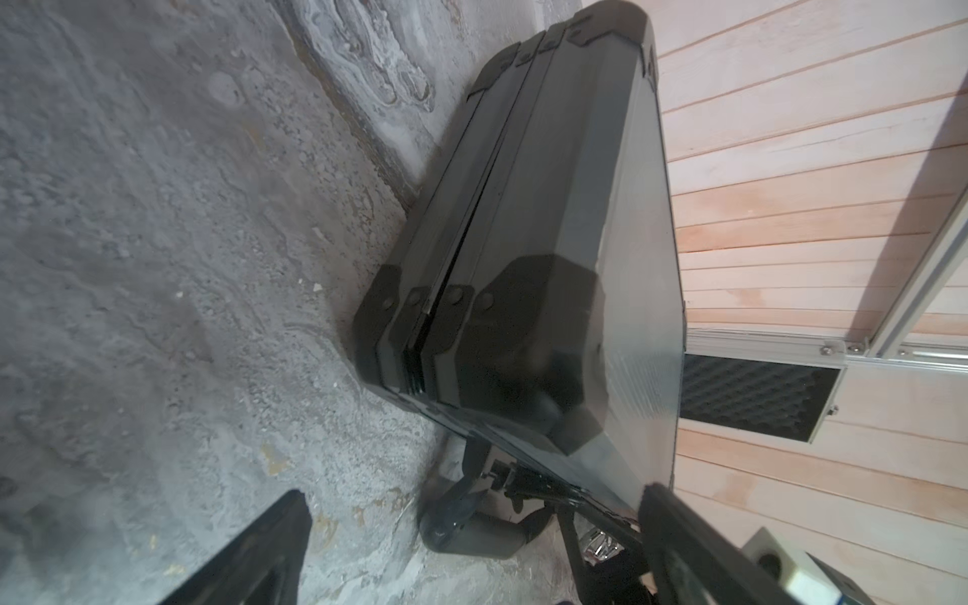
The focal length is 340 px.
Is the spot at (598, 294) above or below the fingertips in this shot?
above
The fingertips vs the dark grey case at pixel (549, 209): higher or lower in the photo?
lower
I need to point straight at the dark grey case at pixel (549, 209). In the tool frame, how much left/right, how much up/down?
2.6 cm to the right / 6.3 cm up
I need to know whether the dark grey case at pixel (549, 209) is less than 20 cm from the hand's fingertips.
yep
